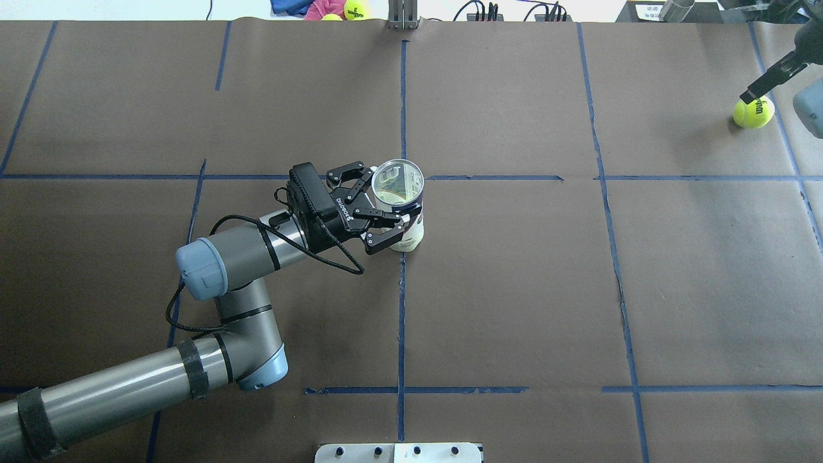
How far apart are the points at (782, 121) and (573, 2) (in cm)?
57.6
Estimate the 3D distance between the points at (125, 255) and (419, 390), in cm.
59.2
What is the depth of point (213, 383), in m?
0.62
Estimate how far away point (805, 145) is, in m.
0.93
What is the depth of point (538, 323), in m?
0.80
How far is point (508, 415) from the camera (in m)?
0.74
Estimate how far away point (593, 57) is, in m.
1.01
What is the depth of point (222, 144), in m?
0.93
